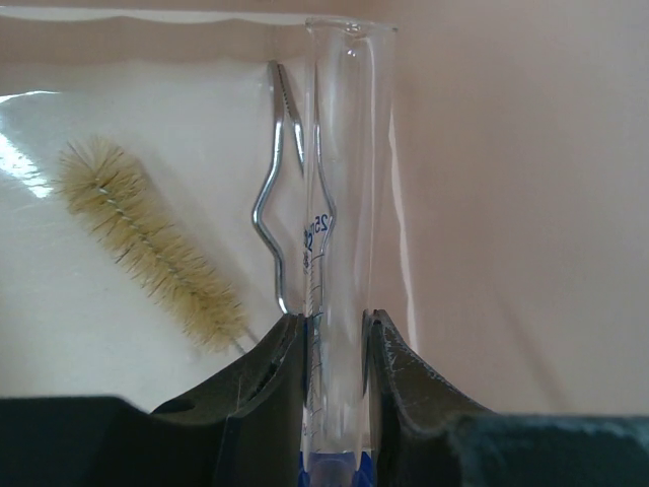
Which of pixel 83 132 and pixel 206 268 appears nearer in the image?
pixel 83 132

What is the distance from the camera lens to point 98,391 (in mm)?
183

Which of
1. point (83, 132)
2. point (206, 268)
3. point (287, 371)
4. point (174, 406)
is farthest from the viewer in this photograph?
point (206, 268)

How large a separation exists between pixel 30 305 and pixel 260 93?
0.122m

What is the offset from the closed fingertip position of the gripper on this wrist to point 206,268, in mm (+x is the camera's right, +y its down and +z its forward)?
(-55, -16, 42)

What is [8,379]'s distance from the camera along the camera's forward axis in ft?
0.563

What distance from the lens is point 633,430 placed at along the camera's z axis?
0.030m

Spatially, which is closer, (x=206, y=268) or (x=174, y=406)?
(x=174, y=406)

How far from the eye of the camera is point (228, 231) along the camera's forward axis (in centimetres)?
19.3

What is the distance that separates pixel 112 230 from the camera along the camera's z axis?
0.580 ft

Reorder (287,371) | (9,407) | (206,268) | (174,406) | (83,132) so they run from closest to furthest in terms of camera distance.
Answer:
1. (9,407)
2. (174,406)
3. (287,371)
4. (83,132)
5. (206,268)

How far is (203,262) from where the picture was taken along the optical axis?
7.46 inches

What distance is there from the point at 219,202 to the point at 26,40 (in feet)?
0.268

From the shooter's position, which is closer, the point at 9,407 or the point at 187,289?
the point at 9,407

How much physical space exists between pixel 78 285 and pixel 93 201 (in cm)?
3.3

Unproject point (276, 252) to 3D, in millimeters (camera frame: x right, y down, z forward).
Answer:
(-21, 4, 200)

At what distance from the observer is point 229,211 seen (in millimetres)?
192

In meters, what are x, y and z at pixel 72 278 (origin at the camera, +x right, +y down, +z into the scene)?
(-0.096, 0.013, 0.175)

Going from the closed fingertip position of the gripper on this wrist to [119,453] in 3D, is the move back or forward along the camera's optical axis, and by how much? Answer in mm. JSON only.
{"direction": "back", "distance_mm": 110}

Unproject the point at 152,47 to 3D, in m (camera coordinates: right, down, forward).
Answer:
(-0.061, -0.070, 0.161)

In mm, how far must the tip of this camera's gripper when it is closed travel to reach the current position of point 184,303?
76

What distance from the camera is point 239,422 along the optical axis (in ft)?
0.201

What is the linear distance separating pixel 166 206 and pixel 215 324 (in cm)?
5.4

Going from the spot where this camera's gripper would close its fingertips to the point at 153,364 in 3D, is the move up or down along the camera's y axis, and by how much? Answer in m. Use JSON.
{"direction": "down", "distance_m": 0.025}

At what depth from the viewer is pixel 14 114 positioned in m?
0.162

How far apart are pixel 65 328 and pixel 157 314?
0.033 meters

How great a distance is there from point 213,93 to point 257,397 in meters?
0.143
